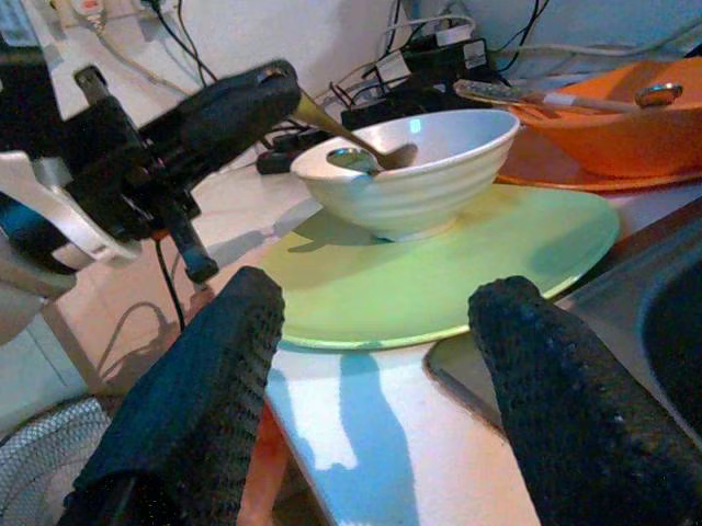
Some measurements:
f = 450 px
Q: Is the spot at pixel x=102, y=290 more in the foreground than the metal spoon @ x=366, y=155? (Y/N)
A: N
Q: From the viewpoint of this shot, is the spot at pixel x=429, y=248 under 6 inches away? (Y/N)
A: N
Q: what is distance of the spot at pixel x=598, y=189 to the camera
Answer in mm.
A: About 305 millimeters from the camera.
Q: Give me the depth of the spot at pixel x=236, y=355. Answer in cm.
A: About 7.0 centimeters.
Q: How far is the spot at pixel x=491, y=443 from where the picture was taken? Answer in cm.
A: The camera is 15.5 centimeters from the spot at pixel x=491, y=443.
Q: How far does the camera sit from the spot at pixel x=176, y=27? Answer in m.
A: It's about 0.642 meters away.
